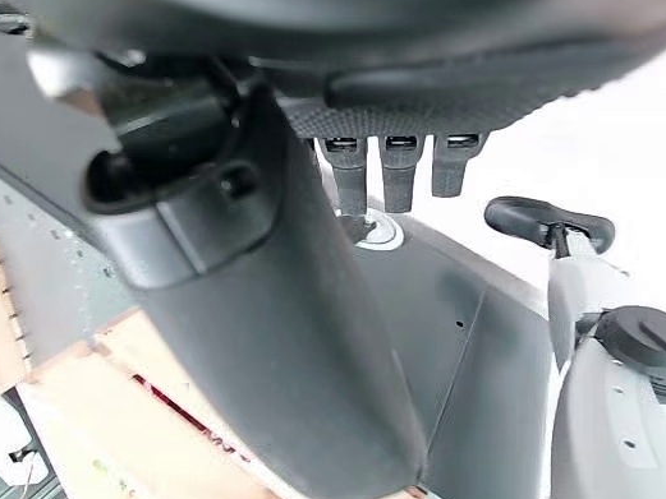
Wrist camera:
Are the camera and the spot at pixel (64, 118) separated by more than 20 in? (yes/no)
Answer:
Yes.
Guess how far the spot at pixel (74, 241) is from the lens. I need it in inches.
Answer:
19.5 in.
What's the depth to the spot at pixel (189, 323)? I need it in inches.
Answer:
2.6 in.
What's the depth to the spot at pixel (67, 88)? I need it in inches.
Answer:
2.3 in.
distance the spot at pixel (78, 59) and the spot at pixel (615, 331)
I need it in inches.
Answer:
14.5 in.
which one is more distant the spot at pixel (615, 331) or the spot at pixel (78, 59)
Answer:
The spot at pixel (615, 331).
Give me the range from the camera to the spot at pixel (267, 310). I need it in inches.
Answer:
2.6 in.
